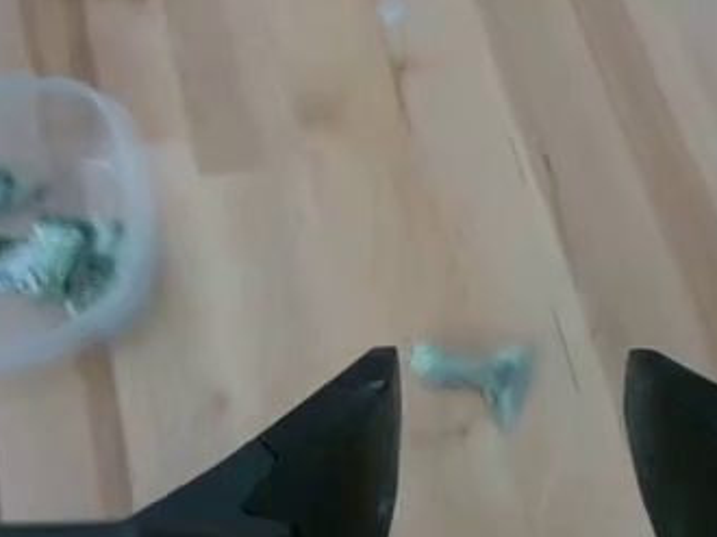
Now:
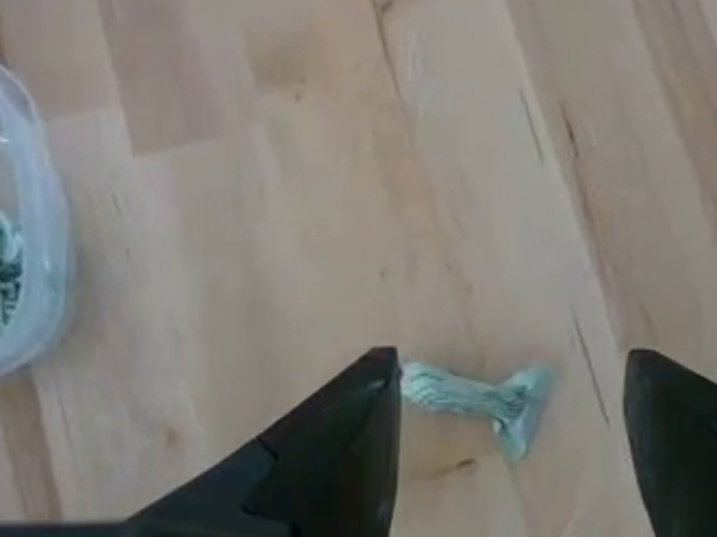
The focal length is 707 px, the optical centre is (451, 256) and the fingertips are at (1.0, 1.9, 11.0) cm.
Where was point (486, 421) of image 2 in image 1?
[479, 393]
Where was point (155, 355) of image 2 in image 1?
[210, 335]
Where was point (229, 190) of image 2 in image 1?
[273, 206]
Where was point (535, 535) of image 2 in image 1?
[522, 493]
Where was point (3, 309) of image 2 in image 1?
[91, 290]
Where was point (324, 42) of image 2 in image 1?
[351, 94]
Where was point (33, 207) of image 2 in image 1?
[128, 210]
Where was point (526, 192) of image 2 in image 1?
[513, 212]
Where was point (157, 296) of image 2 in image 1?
[214, 288]
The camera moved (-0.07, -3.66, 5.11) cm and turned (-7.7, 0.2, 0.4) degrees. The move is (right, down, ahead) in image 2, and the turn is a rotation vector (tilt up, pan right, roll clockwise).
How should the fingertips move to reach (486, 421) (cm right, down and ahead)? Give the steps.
In image 1: (479, 393)
Lens distortion: small
With the camera's turn undone = (479, 393) rotated by (7.7, -0.2, -0.4) degrees = (477, 296)
Shift in y = 296 - 421 = -125 px
Pixels from centre = 296 - 256 = 40 px
Depth = (focal length * move down - pixels from centre * move ahead) / shift = (707 * (-3.66) - 40 * 5.11) / (-125) = (-2587.62 - 204.4) / (-125) = -2792.02 / (-125) = 22.3 cm
Right of the camera = (x - centre x) * depth / focal length = (486 - 451) * 22.3 / 707 = 1.1 cm
Down from the camera = (y - centre y) * depth / focal length = (421 - 256) * 22.3 / 707 = 5.2 cm
From the fingertips = (right, down, depth) - fingertips = (1.1, 5.2, 22.3) - (1.0, 1.9, 11.0) = (0.1, 3.3, 11.3) cm
Between the fingers? no
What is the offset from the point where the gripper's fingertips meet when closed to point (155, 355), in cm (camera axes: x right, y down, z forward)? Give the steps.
In image 1: (210, 335)
Lens distortion: small
With the camera's turn undone = (210, 335) rotated by (7.7, -0.2, -0.4) degrees = (209, 241)
Shift in y = 241 - 355 = -114 px
Pixels from centre = 241 - 256 = -15 px
Depth = (focal length * move down - pixels from centre * move ahead) / shift = (707 * (-3.66) - (-15) * 5.11) / (-114) = (-2587.62 - (-76.65)) / (-114) = -2510.97 / (-114) = 22.0 cm
Right of the camera = (x - centre x) * depth / focal length = (155 - 451) * 22.0 / 707 = -9.2 cm
Down from the camera = (y - centre y) * depth / focal length = (355 - 256) * 22.0 / 707 = 3.1 cm
From the fingertips = (right, down, depth) - fingertips = (-9.2, 3.1, 22.0) - (1.0, 1.9, 11.0) = (-10.2, 1.2, 11.0) cm
Between the fingers? no
